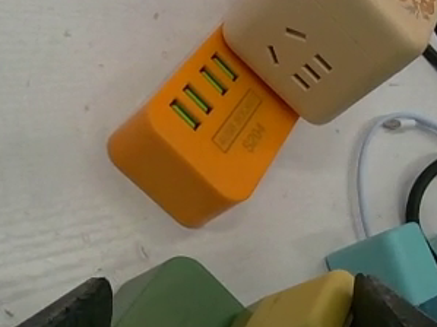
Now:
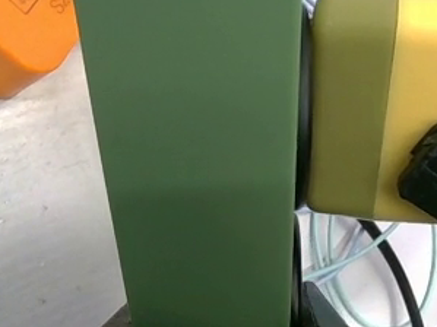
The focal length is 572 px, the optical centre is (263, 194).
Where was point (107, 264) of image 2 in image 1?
out of view
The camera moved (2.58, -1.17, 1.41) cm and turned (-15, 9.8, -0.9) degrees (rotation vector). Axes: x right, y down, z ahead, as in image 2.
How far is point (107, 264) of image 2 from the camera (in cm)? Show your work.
Same point in image 1: out of view, so can't triangulate
Estimated depth: about 21.6 cm
